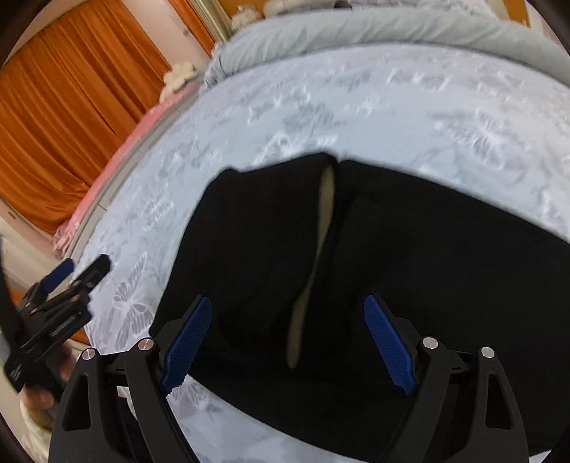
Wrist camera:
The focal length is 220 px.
Query: Depth of the spot at (237, 69) from the viewer, in millimetres? No need to be exact. Tell me briefly.
Result: Roughly 857 millimeters from the viewpoint.
Query: Depth of the spot at (427, 331) from the viewer, in millimetres? No need to be exact. Tell me briefly.
Result: Roughly 116 millimeters from the viewpoint.
Query: Depth of the spot at (129, 113) from the viewer, in millimetres? No need to be exact. Tell me briefly.
Result: Roughly 1594 millimeters from the viewpoint.
